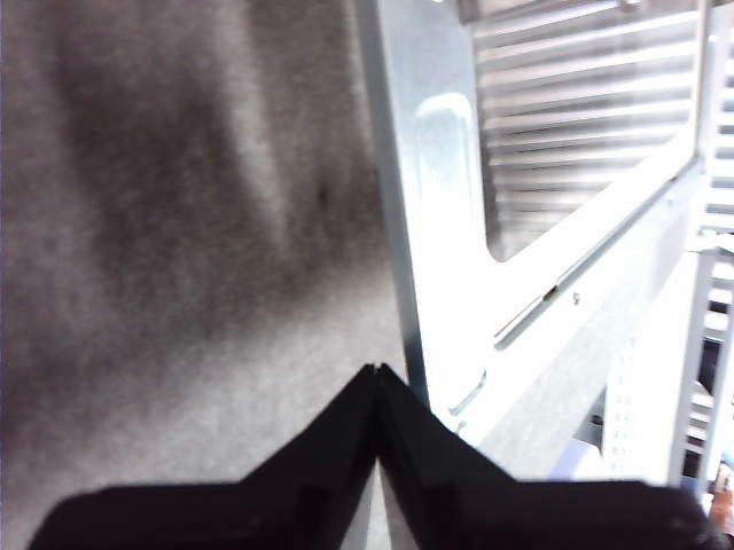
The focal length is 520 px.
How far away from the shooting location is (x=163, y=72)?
0.355 feet

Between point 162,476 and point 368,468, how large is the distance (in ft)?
0.178

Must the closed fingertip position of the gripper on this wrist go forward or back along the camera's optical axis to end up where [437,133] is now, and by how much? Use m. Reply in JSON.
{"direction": "back", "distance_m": 0.020}

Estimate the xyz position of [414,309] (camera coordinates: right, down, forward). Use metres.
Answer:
(0.008, 0.007, 0.106)

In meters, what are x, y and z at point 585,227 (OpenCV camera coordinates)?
(0.074, -0.017, 0.186)

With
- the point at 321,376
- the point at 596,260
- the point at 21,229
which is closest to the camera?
the point at 21,229

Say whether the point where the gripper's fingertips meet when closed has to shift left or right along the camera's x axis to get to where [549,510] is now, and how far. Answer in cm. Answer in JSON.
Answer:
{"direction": "right", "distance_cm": 1.7}

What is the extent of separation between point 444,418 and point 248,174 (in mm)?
75

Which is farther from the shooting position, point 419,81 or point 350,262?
point 350,262

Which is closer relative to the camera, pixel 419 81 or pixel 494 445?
pixel 419 81

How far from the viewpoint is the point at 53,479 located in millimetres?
106

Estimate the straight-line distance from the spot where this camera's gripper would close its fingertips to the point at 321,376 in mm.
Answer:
44

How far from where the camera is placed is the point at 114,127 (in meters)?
0.103

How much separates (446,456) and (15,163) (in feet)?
0.294

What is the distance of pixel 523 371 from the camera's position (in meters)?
0.150

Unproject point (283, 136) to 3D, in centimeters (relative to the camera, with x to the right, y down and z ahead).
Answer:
(-2.4, -3.6, 13.5)

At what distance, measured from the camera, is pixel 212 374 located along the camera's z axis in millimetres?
131

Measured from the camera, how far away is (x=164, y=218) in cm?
11.4

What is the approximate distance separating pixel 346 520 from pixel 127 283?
0.217 feet

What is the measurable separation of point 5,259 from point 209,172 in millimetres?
44

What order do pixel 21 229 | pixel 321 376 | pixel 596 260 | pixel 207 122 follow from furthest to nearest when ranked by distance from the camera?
1. pixel 596 260
2. pixel 321 376
3. pixel 207 122
4. pixel 21 229

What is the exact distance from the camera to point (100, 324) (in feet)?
0.353

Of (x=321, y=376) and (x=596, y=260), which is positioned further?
(x=596, y=260)

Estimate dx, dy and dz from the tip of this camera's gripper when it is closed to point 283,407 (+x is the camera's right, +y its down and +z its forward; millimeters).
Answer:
(-28, 9, 30)

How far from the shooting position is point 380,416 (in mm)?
109

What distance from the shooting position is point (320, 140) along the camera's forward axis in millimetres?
144

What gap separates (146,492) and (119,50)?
8.4cm
